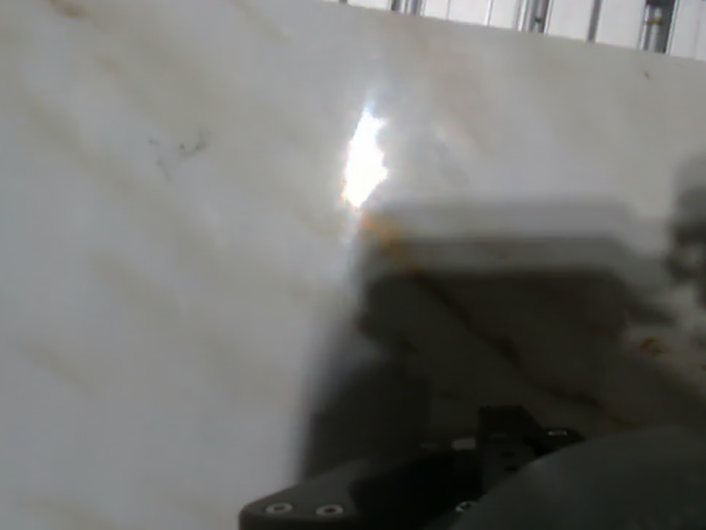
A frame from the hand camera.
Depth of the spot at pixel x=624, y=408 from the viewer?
244 millimeters

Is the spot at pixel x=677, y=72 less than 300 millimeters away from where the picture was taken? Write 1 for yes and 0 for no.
1

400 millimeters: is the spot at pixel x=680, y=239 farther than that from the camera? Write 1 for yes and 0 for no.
0

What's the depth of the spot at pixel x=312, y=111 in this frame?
241 millimeters

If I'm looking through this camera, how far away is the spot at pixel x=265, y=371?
248 millimeters

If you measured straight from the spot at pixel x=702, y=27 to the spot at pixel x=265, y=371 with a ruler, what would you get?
202 millimeters

